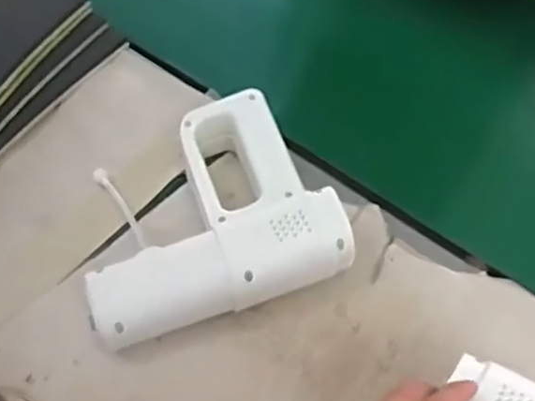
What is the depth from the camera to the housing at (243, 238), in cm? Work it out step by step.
Edge pixels: (84, 291), (338, 196)
Real size parallel to the image plane ~ 22.5 cm
Size in pixels = sqrt((338 - 84)**2 + (291 - 196)**2) = 271 px
Focal length ~ 670 px
Depth = focal length * real size / size in pixels = 670 * 22.5 / 271 = 55.6 cm
